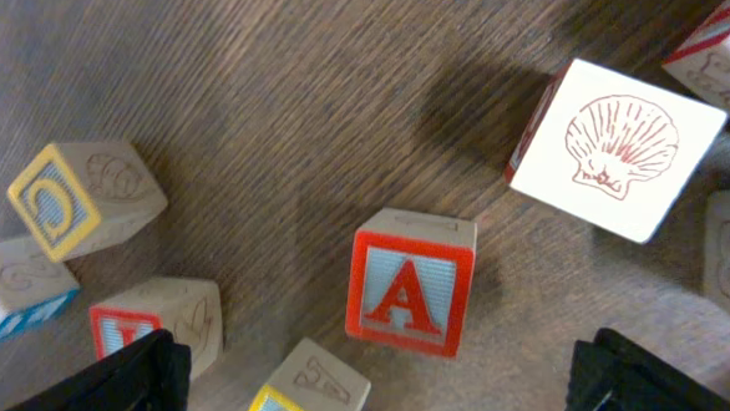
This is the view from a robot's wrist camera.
> Estimate the distance that separates pixel (229, 284) and pixel (414, 222). Measure in mm. Digits only.
82
> How far into the scene is pixel (414, 222), counting from the camera? Measure in mm. Digits only.
115
> What's the as-the-crow-flies distance from pixel (354, 345) to pixel (278, 202)? Measure in mm. Digits only.
58
> From this vantage point, how far off is pixel (527, 302)? Measure in mm. Digits only.
127
> How far away from the viewer does pixel (229, 284) sit? Measure in mm. Digits only.
156
> Looking at this photo, is pixel (354, 345) or pixel (19, 153) farther from where the picture was taken?
pixel (19, 153)
> Depth of pixel (128, 137) from the viewer? Measure in mm. Digits only.
158
